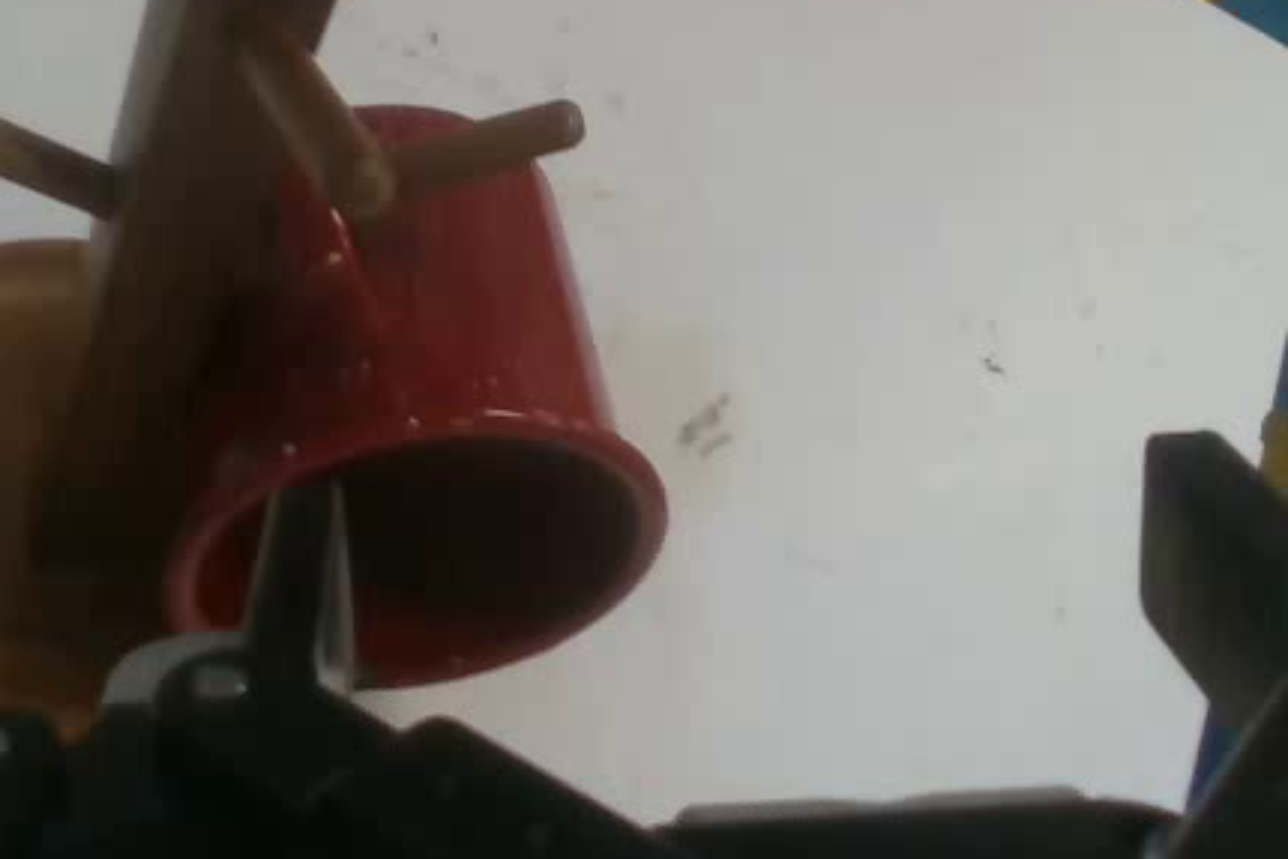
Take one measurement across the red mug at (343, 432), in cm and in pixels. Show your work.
Real size: about 8.2 cm
Edges: (188, 443), (610, 415)
Size in pixels = sqrt((610 - 188)^2 + (443 - 415)^2) = 423 px
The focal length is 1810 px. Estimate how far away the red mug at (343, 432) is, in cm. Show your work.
Depth = focal length * real size / size in pixels = 1810 * 8.2 / 423 = 35.1 cm
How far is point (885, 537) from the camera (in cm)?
51.2
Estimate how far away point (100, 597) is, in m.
0.411
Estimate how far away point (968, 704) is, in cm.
48.8
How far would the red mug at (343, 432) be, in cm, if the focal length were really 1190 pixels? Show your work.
Depth = focal length * real size / size in pixels = 1190 * 8.2 / 423 = 23.1 cm
